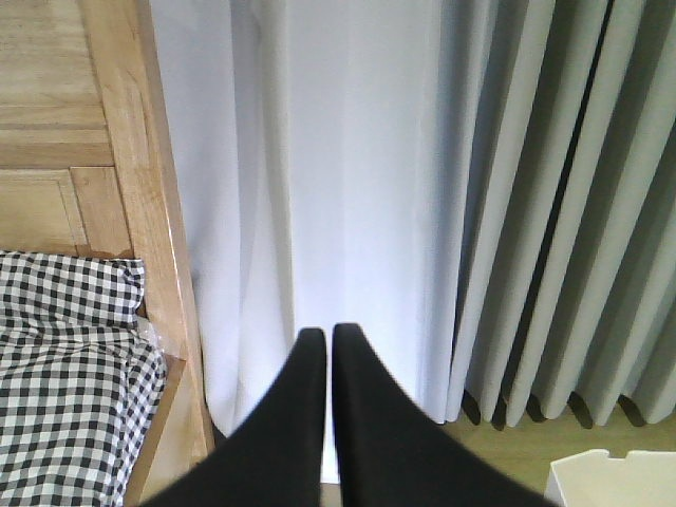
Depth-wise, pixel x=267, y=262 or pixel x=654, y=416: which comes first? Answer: Pixel x=267, y=262.
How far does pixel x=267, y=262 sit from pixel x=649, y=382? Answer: Approx. 37.8in.
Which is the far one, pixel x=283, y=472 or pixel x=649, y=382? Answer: Pixel x=649, y=382.
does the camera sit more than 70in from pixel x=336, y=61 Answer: No.
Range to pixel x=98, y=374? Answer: Approx. 25.7in.
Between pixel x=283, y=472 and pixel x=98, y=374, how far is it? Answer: Approx. 26.2in.
